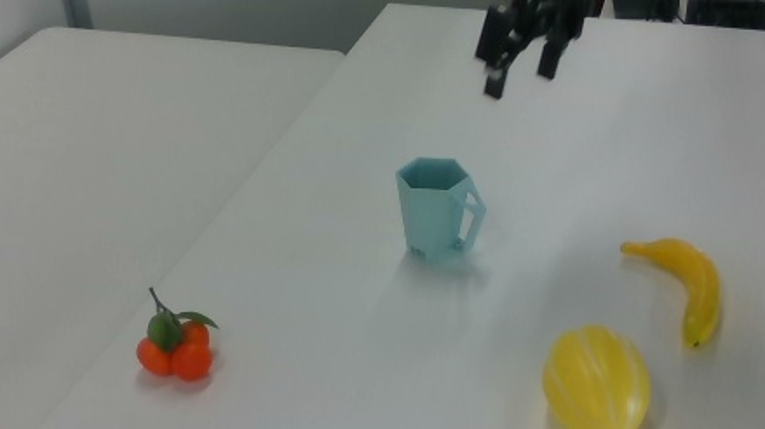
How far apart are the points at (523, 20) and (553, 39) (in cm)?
9.6
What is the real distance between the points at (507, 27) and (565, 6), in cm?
9.5
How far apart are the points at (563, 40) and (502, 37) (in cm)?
11.6
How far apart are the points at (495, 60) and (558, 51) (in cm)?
11.7
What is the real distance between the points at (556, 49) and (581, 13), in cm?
4.6
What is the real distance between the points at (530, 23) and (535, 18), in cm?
0.8
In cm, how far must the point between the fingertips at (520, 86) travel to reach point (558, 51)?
5.7
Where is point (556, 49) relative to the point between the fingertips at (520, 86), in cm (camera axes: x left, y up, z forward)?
-4.0, 4.0, 0.0
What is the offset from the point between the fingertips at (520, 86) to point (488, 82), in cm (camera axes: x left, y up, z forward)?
4.1, -0.5, -4.3
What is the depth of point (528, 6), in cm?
108.2
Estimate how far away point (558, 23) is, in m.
1.119
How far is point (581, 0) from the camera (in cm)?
114.1
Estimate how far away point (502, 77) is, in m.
1.121
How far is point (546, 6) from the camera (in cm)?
110.2
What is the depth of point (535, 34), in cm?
110.5
